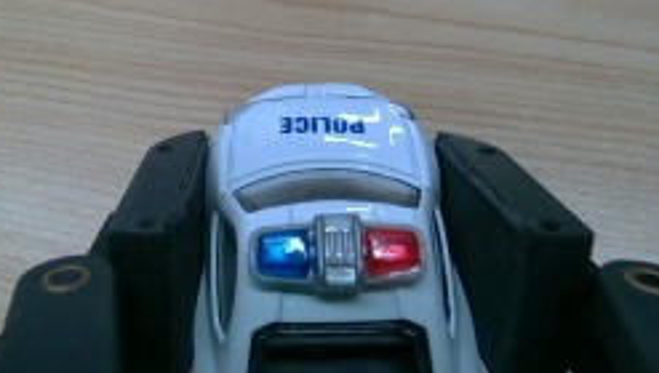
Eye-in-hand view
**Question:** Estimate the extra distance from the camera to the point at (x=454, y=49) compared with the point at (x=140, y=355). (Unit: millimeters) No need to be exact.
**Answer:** The gap is 75 mm.

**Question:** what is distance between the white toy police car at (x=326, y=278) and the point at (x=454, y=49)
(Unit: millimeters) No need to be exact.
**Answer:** 93 mm or so.

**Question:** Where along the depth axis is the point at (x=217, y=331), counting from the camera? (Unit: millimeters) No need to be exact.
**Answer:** Around 80 mm.

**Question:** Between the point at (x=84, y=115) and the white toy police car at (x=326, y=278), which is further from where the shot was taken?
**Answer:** The point at (x=84, y=115) is further.

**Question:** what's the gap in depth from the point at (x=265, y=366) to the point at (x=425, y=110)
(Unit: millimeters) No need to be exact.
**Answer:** 67 mm behind.

